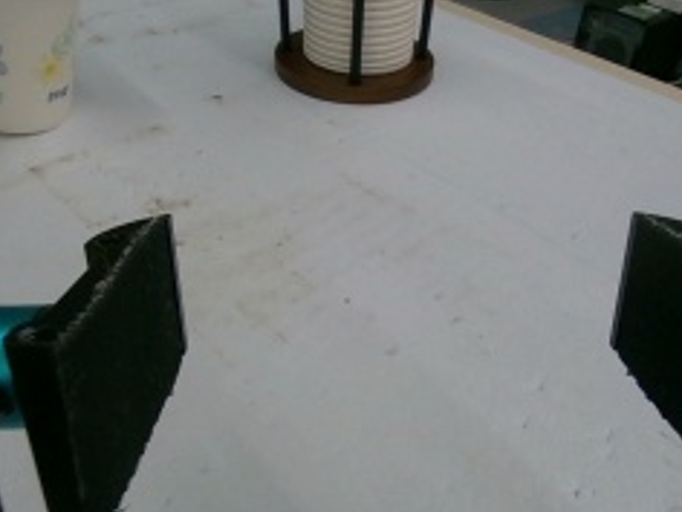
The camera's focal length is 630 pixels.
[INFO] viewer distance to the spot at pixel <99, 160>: 0.326 meters.
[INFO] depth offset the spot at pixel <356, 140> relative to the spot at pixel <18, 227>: 0.077 meters.
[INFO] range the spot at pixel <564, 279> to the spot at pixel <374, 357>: 0.098 meters.
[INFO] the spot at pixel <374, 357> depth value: 0.230 meters.
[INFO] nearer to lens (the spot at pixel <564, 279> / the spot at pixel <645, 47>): The spot at pixel <564, 279>.
